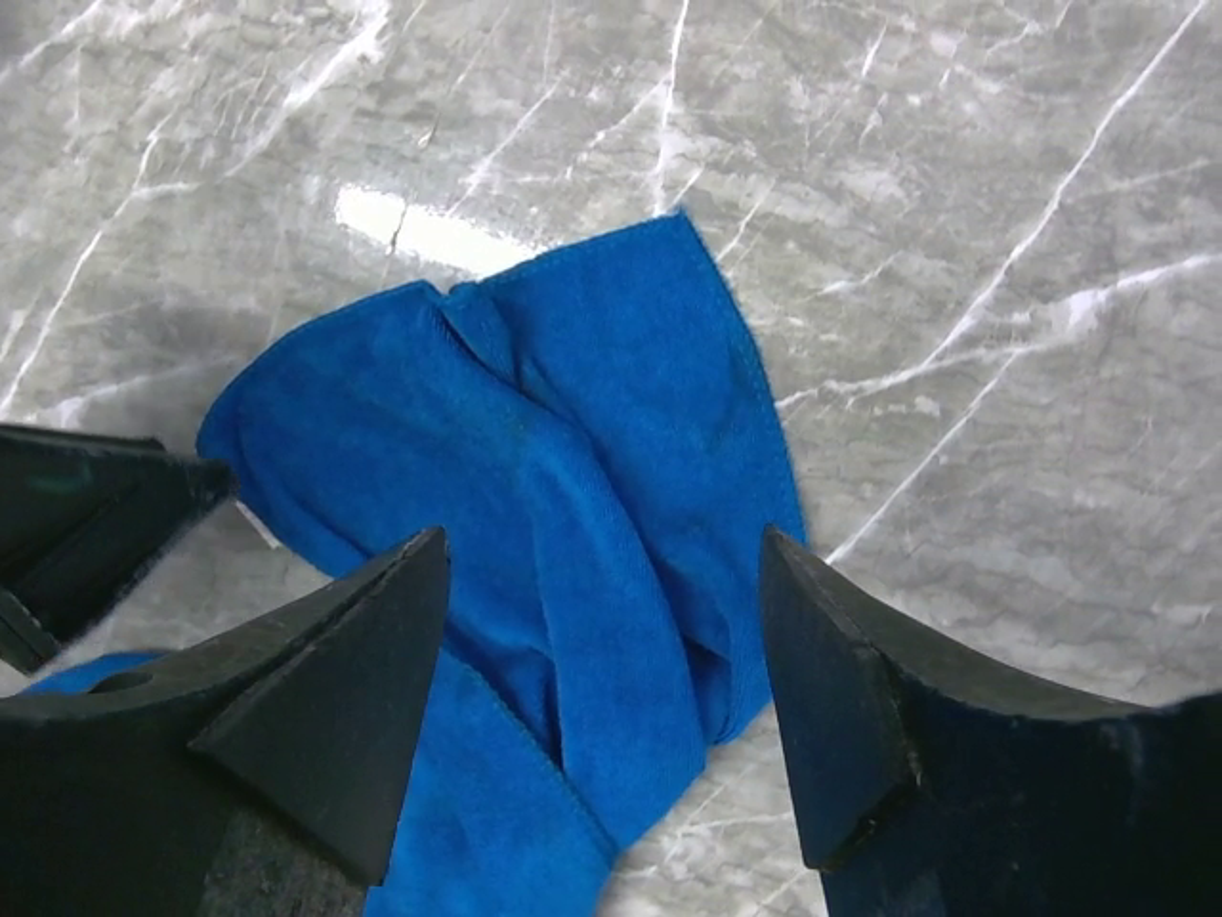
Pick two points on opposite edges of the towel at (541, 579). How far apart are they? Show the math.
Real size ~ 19.8 cm
Opposite edges: (440, 293), (635, 842)
Apparent size = sqrt((635 - 440)**2 + (842 - 293)**2) = 583 px
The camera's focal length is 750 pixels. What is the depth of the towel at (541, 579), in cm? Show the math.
Distance = focal length * real size / apparent size = 750 * 19.8 / 583 = 25.5 cm
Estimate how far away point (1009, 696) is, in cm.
6.9
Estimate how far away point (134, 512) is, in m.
0.236
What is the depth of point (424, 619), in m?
0.130
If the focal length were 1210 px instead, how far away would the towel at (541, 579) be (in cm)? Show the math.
Distance = focal length * real size / apparent size = 1210 * 19.8 / 583 = 41.1 cm
